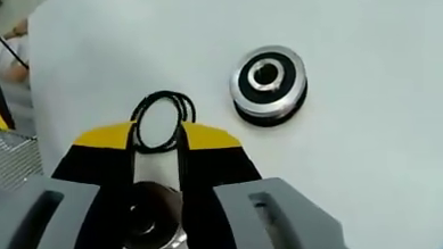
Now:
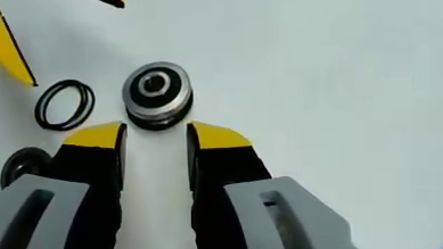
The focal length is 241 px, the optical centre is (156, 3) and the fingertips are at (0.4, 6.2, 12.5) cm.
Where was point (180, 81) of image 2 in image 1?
[294, 68]
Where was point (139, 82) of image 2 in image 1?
[248, 74]
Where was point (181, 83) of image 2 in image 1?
[295, 70]
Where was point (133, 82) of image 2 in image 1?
[241, 75]
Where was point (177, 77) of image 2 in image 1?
[290, 64]
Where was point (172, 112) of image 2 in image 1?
[292, 105]
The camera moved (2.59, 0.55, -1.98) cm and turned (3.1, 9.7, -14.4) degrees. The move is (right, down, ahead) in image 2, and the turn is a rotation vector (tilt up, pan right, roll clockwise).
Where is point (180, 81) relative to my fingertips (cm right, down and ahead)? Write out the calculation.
In image 1: (294, 68)
Lens distortion: too large to triangulate
Depth ~ 13.7 cm
Right of the camera ~ 1.4 cm
Down from the camera ~ 4.6 cm
Offset = (right, down, depth) - fingertips = (1.4, 4.6, 13.7) - (0.4, 6.2, 12.5) = (1.0, -1.6, 1.2) cm
Would closing now pinch that exact spot? maybe
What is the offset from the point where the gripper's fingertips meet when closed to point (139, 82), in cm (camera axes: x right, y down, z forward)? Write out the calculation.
In image 1: (248, 74)
Lens distortion: too large to triangulate
Depth ~ 14.3 cm
Right of the camera = (x - centre x) * depth / focal length = (139 - 156) * 14.3 / 241 = -1.0 cm
Down from the camera = (y - centre y) * depth / focal length = (82 - 3) * 14.3 / 241 = 4.7 cm
Offset = (right, down, depth) - fingertips = (-1.0, 4.7, 14.3) - (0.4, 6.2, 12.5) = (-1.4, -1.5, 1.8) cm
Would closing now pinch that exact spot? no
